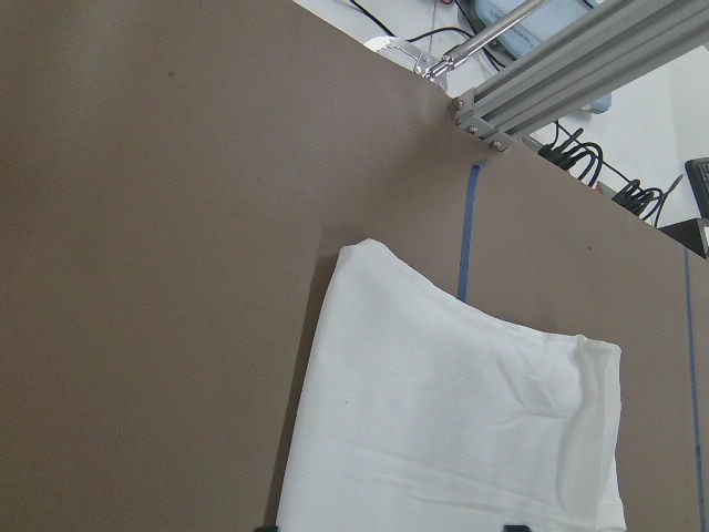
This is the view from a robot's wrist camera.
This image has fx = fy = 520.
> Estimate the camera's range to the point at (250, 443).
12.6 inches
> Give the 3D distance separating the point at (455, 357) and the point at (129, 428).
9.7 inches
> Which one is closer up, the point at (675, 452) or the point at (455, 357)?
the point at (455, 357)
